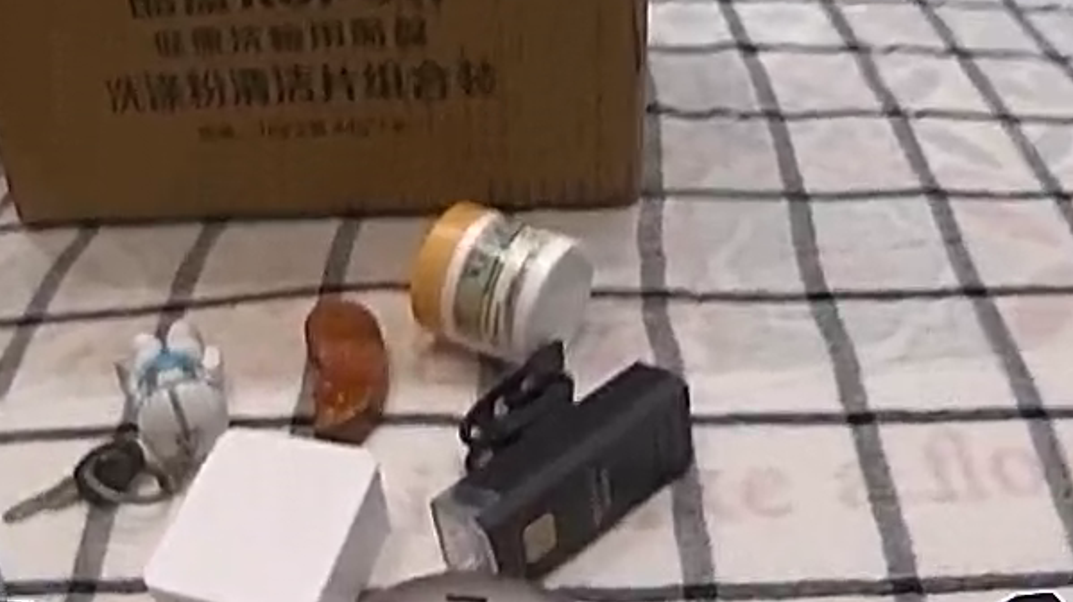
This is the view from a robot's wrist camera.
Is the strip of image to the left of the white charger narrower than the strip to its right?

yes

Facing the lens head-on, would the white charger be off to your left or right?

right

